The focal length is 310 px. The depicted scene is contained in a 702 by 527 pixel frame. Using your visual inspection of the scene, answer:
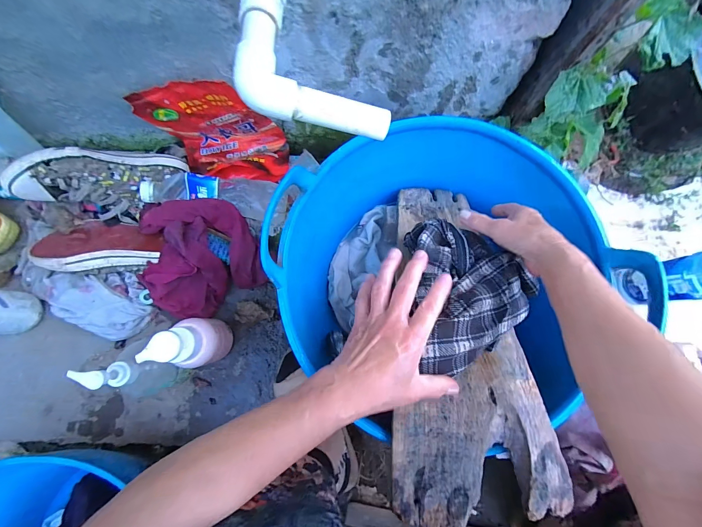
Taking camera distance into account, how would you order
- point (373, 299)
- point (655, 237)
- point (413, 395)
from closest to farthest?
point (413, 395), point (373, 299), point (655, 237)

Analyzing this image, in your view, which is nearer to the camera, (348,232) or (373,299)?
(373,299)

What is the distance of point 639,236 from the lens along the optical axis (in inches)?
23.10

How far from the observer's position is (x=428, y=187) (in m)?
0.493

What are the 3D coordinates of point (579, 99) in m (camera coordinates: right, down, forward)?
(0.301, -0.216, 0.405)

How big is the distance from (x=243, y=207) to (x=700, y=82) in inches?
28.83

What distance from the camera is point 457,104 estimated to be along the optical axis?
1.552 feet

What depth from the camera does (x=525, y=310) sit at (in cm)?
36.5

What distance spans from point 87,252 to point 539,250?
62.9 centimetres

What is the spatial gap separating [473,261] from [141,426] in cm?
55.1

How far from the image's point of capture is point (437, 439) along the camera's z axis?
0.307 metres

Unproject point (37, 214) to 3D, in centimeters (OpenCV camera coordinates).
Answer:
(-51.6, -8.0, 50.6)

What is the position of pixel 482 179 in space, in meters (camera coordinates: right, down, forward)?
(0.196, -0.125, 0.458)

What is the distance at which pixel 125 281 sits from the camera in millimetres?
497

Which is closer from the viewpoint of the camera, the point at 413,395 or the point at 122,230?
the point at 413,395

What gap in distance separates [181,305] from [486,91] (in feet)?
1.869

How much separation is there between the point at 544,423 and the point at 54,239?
74.0cm

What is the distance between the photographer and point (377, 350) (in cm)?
26.7

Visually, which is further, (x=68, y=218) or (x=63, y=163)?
(x=68, y=218)

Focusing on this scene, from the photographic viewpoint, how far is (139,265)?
49.4 centimetres

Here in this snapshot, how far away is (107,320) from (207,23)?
0.430 m

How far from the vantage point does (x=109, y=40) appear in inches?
14.95

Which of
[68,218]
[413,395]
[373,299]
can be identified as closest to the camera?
[413,395]
